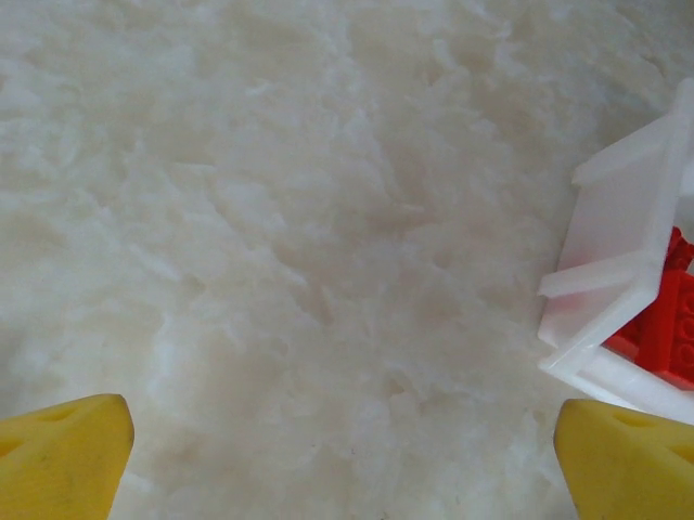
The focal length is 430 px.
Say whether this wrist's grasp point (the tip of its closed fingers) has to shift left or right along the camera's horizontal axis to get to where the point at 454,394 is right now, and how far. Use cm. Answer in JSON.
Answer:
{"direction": "right", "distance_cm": 6.6}

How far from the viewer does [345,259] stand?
0.813ft

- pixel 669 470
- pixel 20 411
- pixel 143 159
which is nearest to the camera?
pixel 669 470

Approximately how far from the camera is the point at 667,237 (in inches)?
8.24

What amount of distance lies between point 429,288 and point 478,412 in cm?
7.7

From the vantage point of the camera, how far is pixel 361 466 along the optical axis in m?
0.224

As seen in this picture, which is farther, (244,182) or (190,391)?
(244,182)

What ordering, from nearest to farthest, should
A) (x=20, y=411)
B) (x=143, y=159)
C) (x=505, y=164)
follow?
(x=20, y=411) → (x=143, y=159) → (x=505, y=164)

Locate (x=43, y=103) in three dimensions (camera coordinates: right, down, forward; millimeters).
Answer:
(-157, -85, 223)

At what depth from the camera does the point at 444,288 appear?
26.0 centimetres

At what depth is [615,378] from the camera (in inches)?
9.06

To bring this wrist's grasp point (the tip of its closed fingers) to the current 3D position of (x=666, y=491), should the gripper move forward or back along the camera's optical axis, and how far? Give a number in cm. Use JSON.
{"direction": "back", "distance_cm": 2.9}

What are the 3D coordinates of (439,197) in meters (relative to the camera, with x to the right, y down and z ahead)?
(0.064, -0.042, 0.274)

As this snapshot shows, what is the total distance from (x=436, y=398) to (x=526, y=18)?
29.7 cm

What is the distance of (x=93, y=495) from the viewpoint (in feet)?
0.269

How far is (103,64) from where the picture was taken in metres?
0.236

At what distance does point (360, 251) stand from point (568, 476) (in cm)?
17.4

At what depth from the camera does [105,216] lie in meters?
0.219

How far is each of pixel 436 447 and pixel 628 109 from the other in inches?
11.98

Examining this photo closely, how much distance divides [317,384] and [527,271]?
156 mm

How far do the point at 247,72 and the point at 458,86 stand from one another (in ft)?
0.475

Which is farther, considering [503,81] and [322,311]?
[503,81]

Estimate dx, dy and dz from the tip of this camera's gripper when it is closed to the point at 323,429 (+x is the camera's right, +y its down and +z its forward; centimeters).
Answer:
(-0.9, 5.3, 13.0)

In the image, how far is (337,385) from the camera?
230 millimetres

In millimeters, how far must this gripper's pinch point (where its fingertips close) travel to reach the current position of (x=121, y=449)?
48

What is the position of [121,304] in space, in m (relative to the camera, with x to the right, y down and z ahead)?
(-0.109, 0.021, 0.212)

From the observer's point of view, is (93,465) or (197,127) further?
(197,127)
